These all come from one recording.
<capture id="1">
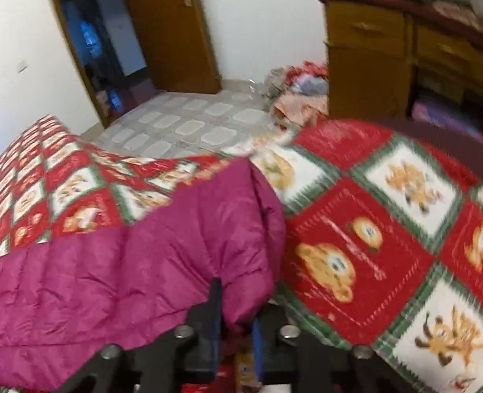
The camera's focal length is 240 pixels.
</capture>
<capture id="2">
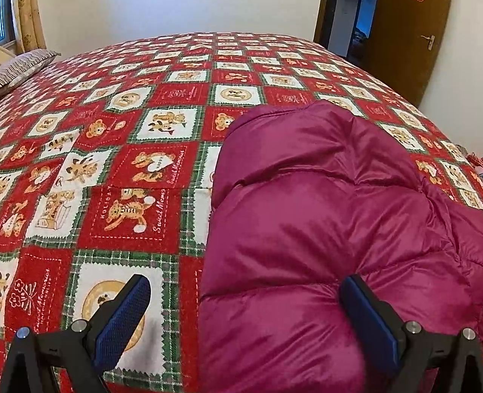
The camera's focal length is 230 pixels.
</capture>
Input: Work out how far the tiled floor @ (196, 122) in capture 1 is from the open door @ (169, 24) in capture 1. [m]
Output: 1.1
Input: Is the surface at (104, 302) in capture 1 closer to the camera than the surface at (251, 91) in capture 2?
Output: yes
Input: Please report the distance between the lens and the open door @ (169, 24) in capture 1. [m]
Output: 1.7
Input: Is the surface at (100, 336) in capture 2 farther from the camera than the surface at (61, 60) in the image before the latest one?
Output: no
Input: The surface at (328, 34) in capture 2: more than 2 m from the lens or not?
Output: yes
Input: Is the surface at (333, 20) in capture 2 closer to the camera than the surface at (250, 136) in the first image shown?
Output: no
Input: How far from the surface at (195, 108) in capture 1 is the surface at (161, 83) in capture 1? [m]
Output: 0.9
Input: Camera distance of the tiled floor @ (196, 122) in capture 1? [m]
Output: 1.7
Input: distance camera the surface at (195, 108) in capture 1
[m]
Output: 1.9
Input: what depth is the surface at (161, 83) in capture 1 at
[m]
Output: 2.4
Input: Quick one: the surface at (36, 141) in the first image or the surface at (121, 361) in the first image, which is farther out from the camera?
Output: surface at (36, 141) in the first image
